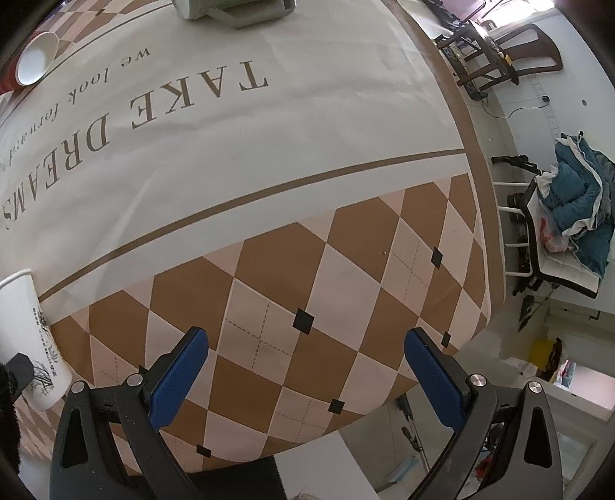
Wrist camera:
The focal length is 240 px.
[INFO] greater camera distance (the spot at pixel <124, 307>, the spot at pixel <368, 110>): the spot at pixel <368, 110>
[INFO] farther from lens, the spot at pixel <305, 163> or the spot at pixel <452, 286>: the spot at pixel <452, 286>
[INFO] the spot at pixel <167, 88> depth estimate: 0.11 m
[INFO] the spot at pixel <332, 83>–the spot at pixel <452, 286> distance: 0.20 m
